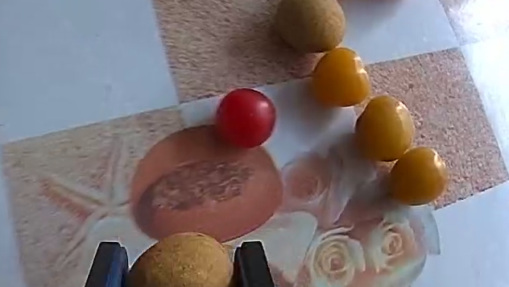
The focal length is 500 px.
> How much jaw opening does the red cherry tomato located at (246, 114) require? In cm, please.
2.0 centimeters
> What's the camera's distance to the red cherry tomato located at (246, 114)? In cm, please.
16.4 centimeters
> How far back from the lens is the brown fruit located at (308, 16)? In cm, please.
17.1 centimeters
> If I drew a straight line from the red cherry tomato located at (246, 114) to the brown fruit located at (308, 16), how long would it be? In cm, please.
4.3 centimeters
